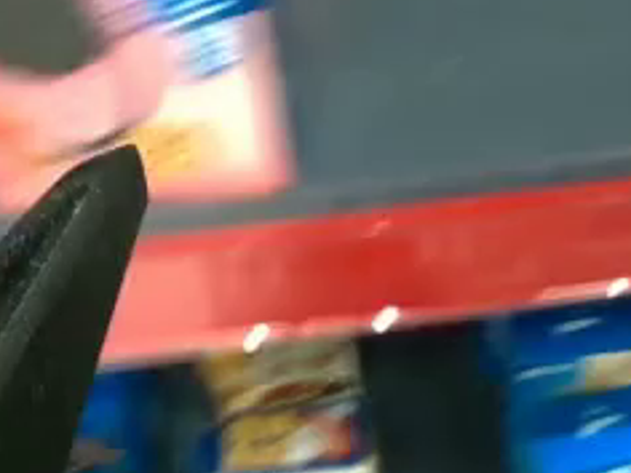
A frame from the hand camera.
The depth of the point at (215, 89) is 0.26 metres.
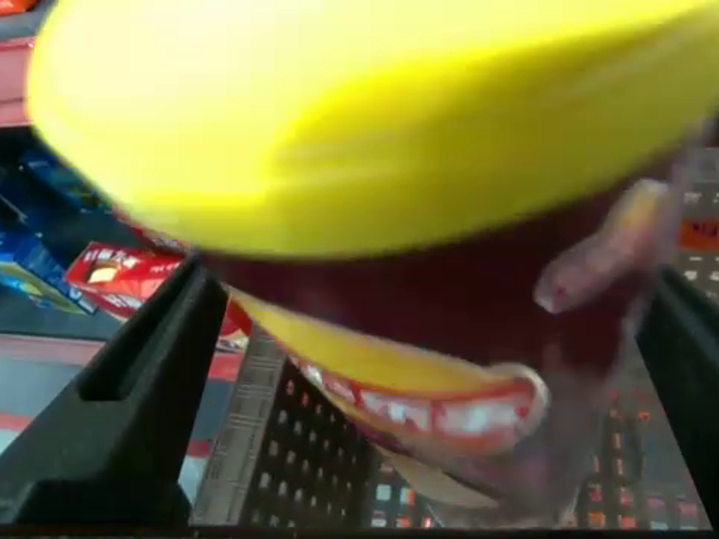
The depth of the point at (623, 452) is 0.23 metres.
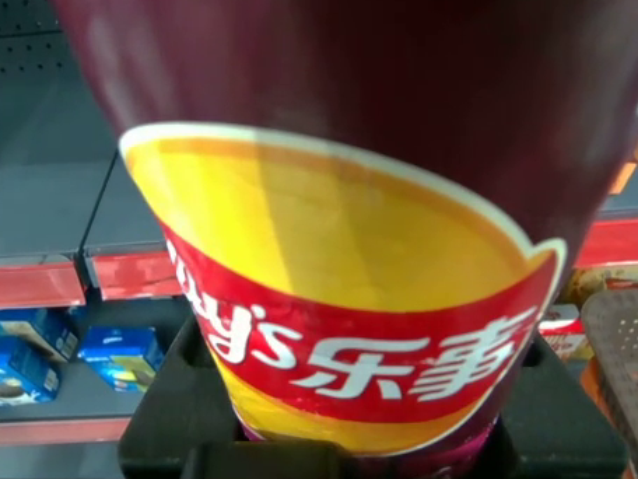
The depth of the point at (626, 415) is 0.35 metres.
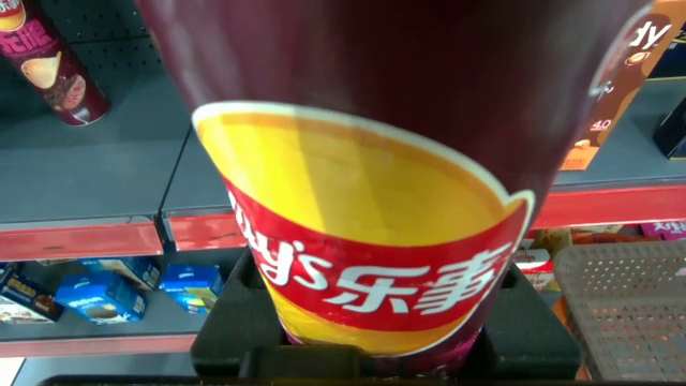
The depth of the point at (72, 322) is 0.75 metres.
